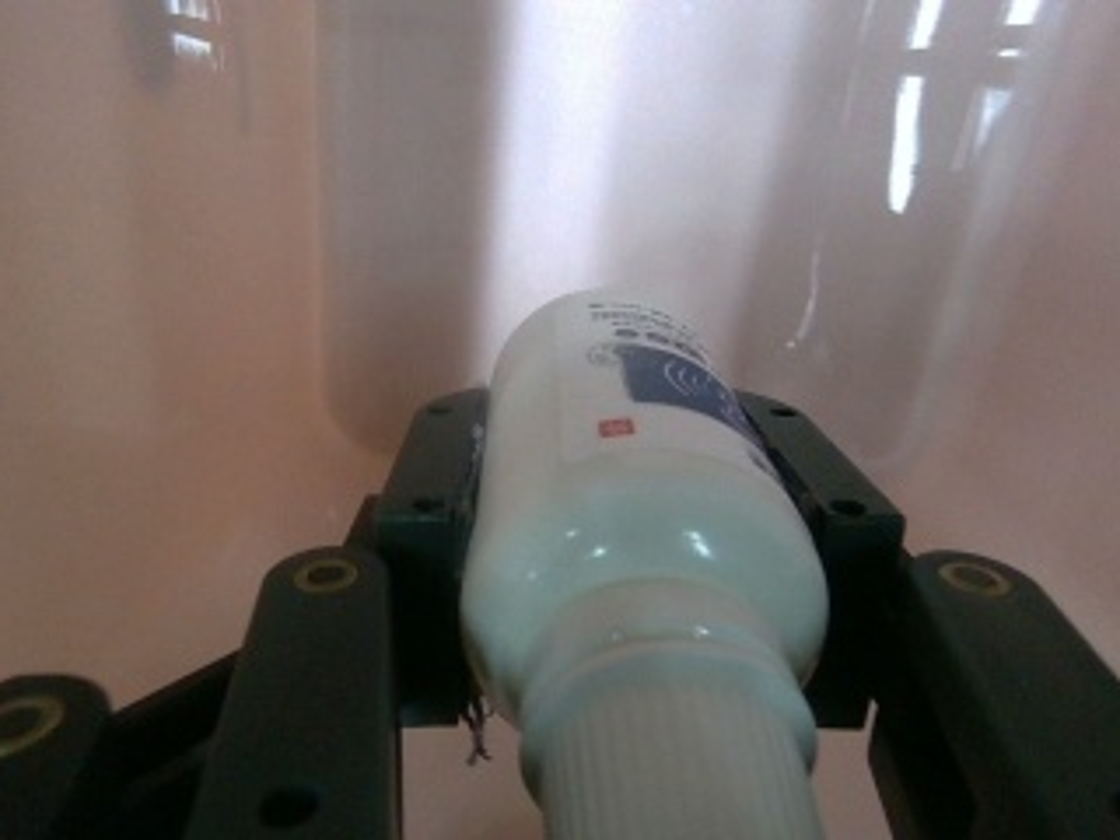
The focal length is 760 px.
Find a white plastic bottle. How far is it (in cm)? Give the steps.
Pixel: (645, 589)
Endpoints: (467, 565), (817, 565)
Apparent size = 817 − 467 = 350 px
Physical size ≈ 3.2 cm
Distance = focal length × physical size ÷ apparent size = 760 × 3.2 ÷ 350 = 6.9 cm
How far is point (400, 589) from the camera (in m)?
0.08
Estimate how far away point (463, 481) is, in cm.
8.4
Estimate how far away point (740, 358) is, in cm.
17.4
